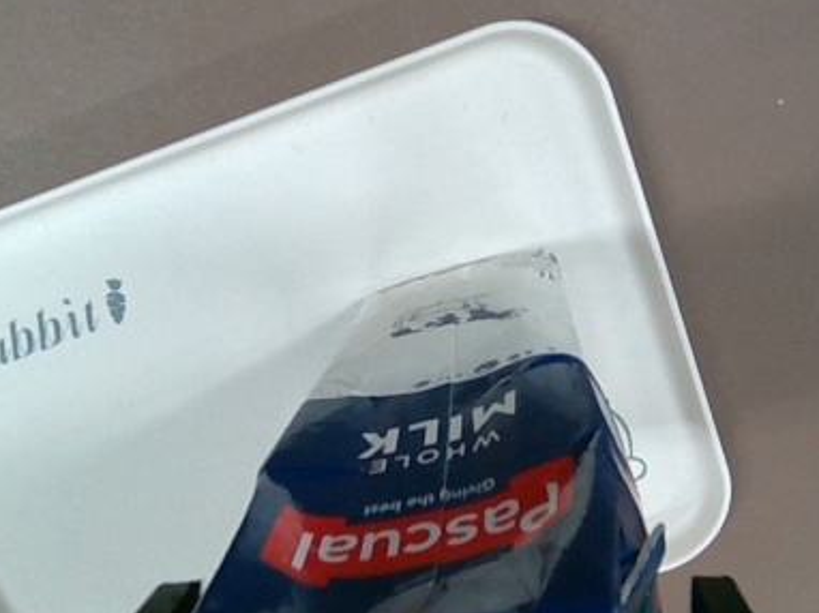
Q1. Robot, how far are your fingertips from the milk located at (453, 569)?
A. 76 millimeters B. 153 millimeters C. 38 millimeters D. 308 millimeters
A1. C

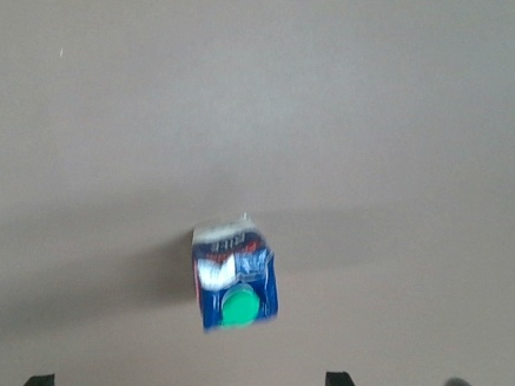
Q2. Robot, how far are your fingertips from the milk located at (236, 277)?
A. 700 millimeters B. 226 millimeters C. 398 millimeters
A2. B

